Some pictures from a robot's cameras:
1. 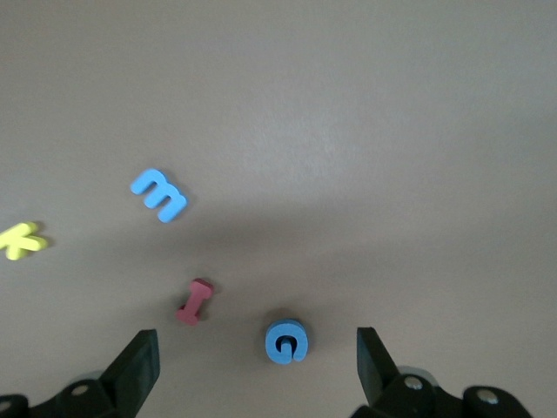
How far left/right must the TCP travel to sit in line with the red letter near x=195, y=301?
left 0.049 m
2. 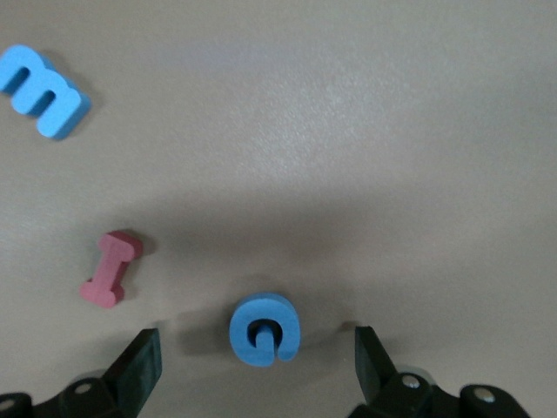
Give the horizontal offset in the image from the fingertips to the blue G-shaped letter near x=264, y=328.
right 0.003 m
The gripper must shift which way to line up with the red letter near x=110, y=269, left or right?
left
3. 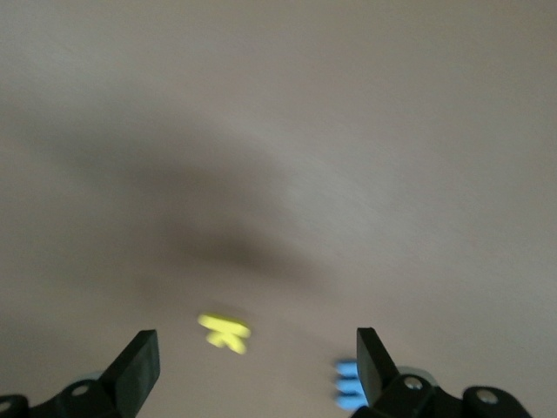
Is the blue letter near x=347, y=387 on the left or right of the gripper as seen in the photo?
right
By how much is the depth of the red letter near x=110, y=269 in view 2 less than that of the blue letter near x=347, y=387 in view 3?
0.119 m
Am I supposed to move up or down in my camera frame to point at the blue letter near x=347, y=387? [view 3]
down
